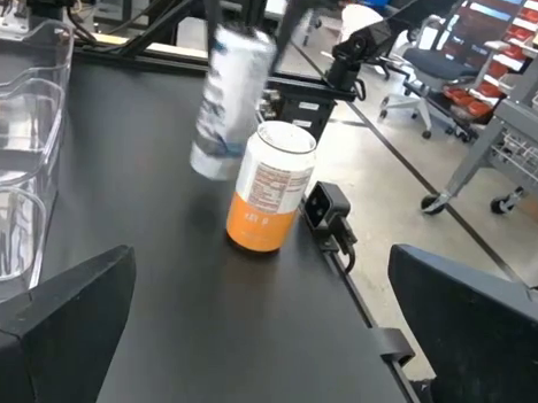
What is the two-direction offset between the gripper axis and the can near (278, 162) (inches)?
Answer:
Shift 1.2in right and 0.9in down.
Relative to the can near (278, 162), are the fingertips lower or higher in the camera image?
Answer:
The fingertips are lower in the camera image.
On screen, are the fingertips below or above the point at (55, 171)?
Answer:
In the frame, the fingertips are below the point at (55, 171).
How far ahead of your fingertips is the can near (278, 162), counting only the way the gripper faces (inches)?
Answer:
Still 8.4in.
